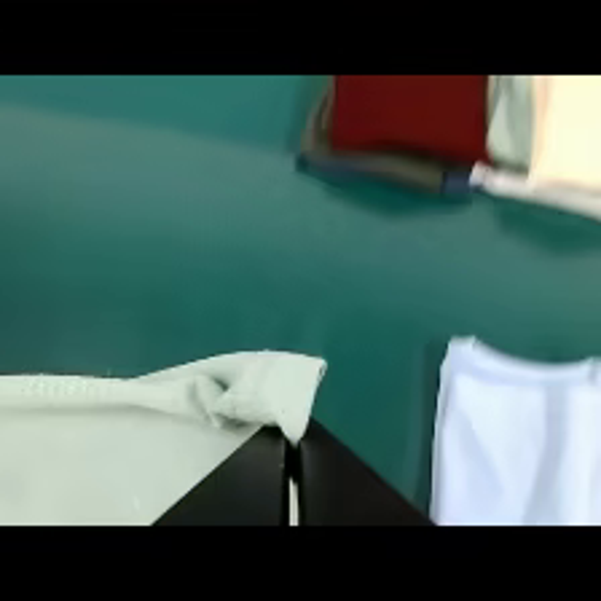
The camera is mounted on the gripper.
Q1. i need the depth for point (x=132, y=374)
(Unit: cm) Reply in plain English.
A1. It's 59.5 cm away.

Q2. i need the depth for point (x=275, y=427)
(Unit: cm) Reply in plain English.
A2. It's 15.2 cm away.

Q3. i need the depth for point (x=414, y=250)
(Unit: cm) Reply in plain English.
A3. It's 65.4 cm away.

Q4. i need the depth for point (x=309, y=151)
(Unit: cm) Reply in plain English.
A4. It's 68.2 cm away.

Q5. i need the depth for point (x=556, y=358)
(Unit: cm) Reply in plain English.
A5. It's 61.2 cm away.

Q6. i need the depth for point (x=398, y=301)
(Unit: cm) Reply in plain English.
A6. It's 63.0 cm away.

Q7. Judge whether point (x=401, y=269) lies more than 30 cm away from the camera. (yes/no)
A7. yes

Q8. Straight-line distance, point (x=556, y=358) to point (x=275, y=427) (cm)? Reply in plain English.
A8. Around 54.4 cm, point to point.

